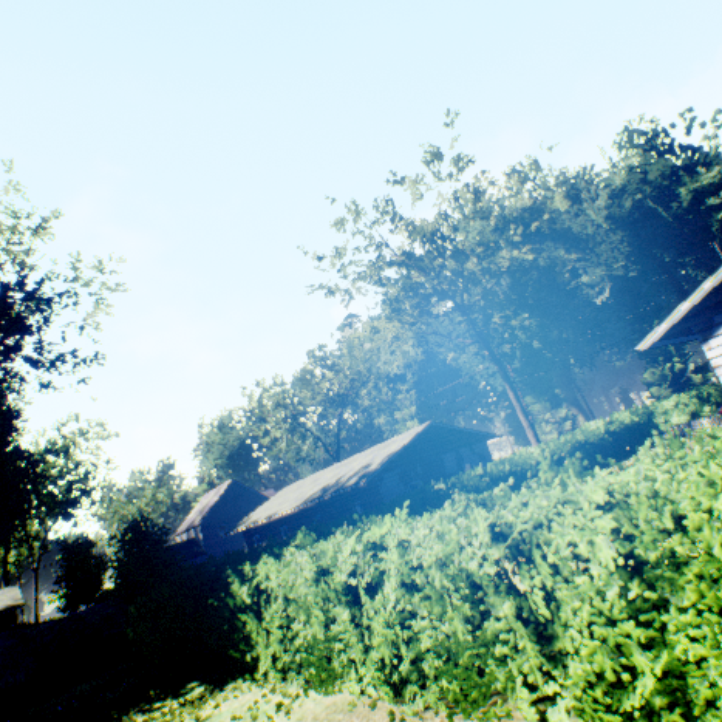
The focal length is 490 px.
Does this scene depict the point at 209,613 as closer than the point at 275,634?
No

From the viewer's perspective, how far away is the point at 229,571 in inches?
499

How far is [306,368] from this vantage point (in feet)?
194

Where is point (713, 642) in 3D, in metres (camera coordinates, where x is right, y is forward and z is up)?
(3.01, 4.20, -2.38)

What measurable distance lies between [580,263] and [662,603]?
195 ft

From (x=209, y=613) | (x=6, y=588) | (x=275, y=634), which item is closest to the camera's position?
(x=275, y=634)

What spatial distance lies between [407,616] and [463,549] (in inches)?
69.8

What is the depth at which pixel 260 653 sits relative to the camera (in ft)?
36.2

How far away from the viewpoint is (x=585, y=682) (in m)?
4.89

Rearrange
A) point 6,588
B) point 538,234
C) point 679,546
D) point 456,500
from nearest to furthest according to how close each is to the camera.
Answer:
point 679,546 < point 456,500 < point 6,588 < point 538,234

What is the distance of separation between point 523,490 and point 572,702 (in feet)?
6.73

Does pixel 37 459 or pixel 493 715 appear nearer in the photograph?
pixel 493 715

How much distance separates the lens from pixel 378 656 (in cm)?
770

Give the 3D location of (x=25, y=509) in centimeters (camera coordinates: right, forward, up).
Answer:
(-3033, 4828, -1330)

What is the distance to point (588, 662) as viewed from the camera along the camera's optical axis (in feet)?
16.3

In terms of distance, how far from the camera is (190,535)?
225 ft

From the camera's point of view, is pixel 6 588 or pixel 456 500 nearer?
pixel 456 500

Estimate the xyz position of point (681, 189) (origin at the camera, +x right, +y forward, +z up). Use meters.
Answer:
(37.94, 54.83, 20.32)

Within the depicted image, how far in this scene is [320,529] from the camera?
58.8 ft

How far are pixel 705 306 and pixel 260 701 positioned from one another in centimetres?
1330

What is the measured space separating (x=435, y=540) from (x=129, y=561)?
19920 millimetres

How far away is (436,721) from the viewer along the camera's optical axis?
659 cm

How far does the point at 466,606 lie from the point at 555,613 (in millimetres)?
1196
